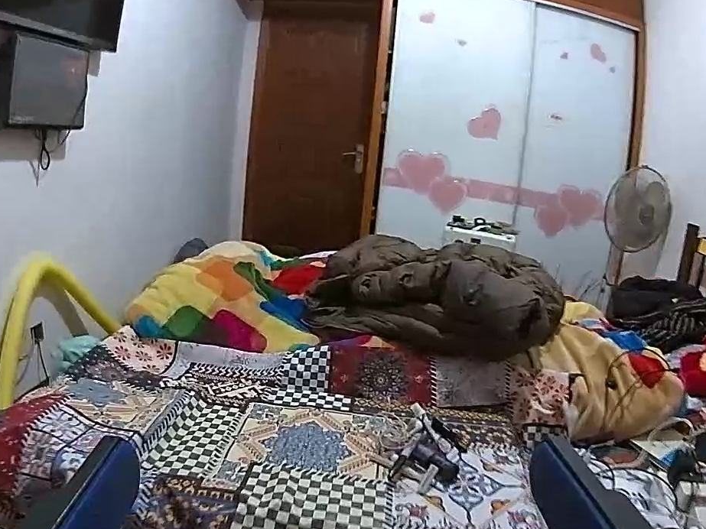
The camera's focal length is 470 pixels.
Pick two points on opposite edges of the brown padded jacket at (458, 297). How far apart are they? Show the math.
True span ≈ 57.1 cm
Edges: (320, 280), (561, 311)
Apparent span = √((561 - 320)² + (311 - 280)²) = 243 px
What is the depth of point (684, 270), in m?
1.619
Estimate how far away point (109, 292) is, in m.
1.877
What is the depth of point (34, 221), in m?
1.328
